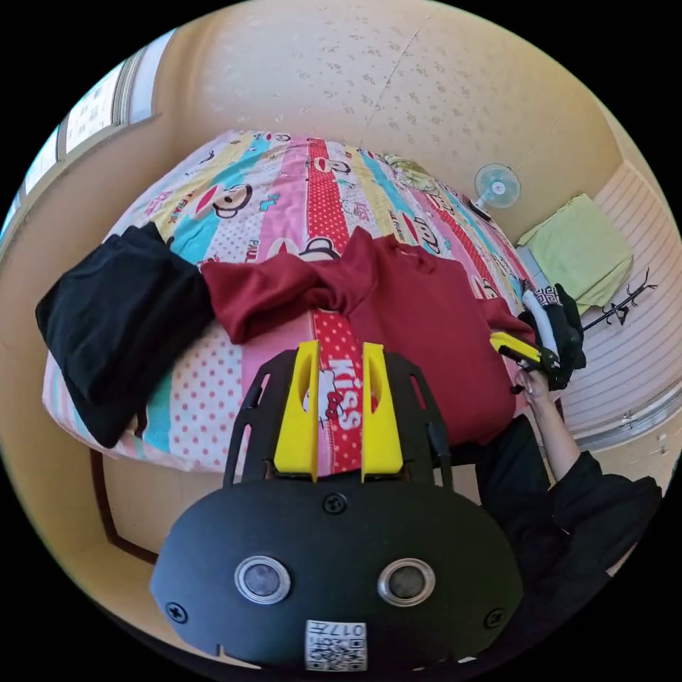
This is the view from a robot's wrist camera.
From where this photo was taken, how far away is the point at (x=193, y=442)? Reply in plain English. It's 19.6 cm away.
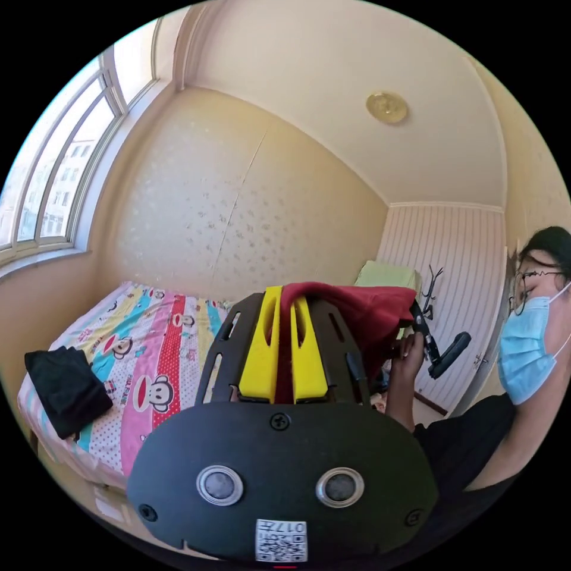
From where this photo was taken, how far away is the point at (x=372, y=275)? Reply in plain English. It's 239.2 cm away.
